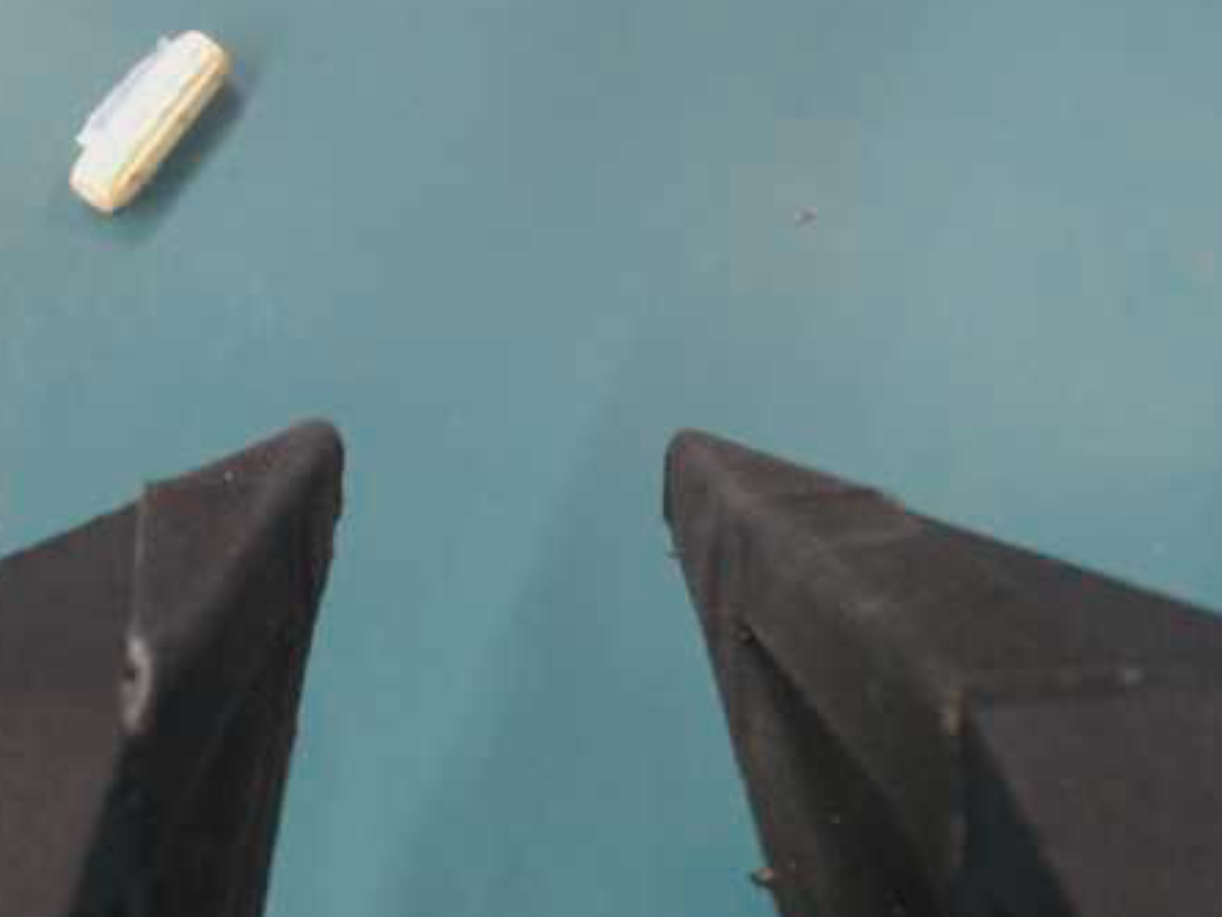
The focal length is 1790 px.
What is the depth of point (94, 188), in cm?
20.5
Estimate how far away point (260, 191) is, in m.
0.214
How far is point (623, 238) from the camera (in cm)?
22.0
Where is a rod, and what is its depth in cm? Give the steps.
Location: (149, 122)
Endpoints: (81, 197), (208, 37)
Size in the image = sqrt((208 - 81)^2 + (197 - 37)^2) = 204 px
True size ≈ 2.5 cm
Depth = focal length * true size / size in the image = 1790 * 2.5 / 204 = 21.9 cm
